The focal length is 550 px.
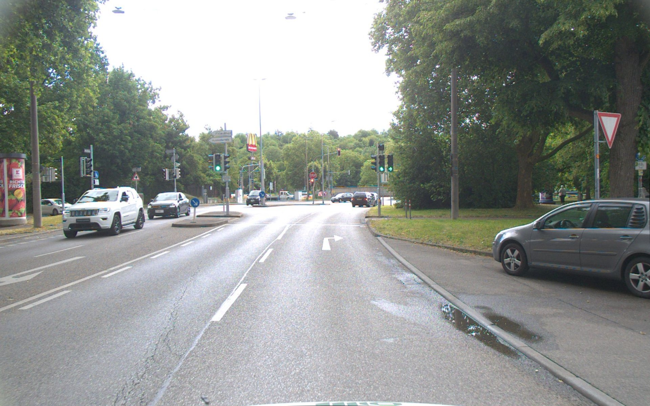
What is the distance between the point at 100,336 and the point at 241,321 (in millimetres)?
1647

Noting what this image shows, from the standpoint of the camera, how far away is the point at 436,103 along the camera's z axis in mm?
30535

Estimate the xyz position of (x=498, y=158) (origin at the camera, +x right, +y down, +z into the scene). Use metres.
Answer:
(13.43, -3.13, 43.70)

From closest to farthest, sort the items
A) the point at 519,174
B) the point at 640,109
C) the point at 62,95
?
the point at 640,109 < the point at 519,174 < the point at 62,95

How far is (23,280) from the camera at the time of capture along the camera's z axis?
1012 centimetres

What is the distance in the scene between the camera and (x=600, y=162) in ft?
38.4

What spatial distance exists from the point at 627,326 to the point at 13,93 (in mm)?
38824

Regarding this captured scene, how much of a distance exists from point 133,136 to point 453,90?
42401 mm

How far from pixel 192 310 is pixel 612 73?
1518 centimetres

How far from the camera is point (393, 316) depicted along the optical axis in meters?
7.47

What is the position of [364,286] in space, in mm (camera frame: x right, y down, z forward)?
(610, 1466, 9718)

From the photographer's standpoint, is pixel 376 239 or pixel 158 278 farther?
pixel 376 239

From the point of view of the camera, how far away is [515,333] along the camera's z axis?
6.36 meters

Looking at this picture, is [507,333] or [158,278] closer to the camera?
[507,333]

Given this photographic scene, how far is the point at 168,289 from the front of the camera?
914 cm

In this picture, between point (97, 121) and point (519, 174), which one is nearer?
point (519, 174)

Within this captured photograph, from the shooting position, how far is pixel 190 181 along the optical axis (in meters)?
66.9

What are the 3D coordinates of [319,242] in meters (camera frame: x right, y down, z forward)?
(-0.34, 1.30, 17.46)

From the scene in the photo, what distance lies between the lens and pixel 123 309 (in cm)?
750

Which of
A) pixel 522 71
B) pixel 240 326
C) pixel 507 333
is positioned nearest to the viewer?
pixel 507 333

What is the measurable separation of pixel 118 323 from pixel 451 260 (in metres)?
8.08

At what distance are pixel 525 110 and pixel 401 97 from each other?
61.5 ft

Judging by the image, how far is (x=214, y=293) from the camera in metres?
8.78
